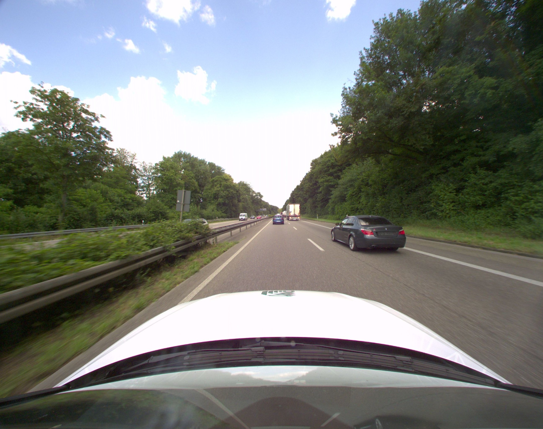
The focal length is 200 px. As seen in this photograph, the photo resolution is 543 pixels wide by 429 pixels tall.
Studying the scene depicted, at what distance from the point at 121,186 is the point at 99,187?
7056 mm

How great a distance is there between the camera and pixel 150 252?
16.1 ft

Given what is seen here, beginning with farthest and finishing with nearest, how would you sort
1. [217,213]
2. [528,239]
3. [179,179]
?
[179,179] → [217,213] → [528,239]

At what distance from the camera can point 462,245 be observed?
9032 millimetres

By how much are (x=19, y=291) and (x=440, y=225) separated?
18.2 meters

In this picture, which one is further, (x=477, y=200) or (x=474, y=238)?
(x=477, y=200)

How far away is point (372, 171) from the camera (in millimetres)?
29334

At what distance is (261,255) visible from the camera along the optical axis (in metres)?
7.52

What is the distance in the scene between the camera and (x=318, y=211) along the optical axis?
56.2 metres

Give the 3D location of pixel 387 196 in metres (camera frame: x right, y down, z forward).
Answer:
(12.12, -1.81, 21.97)

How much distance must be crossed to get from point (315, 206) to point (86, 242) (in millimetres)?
60289

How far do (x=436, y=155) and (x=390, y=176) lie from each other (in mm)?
5766

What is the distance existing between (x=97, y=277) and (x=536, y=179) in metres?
18.0

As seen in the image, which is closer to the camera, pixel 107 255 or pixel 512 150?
pixel 107 255

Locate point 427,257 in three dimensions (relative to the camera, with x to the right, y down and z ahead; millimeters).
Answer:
(5070, 1449, 6758)

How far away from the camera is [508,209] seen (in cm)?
1040

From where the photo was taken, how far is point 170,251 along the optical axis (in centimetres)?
568

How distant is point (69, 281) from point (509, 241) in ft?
43.5

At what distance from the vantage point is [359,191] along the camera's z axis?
2939 cm

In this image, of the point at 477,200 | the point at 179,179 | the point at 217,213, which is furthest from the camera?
the point at 179,179

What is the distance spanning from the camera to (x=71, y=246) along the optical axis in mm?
3738

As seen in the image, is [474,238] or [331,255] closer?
[331,255]

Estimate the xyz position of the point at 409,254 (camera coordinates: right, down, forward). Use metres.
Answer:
(4.78, 1.45, 7.24)
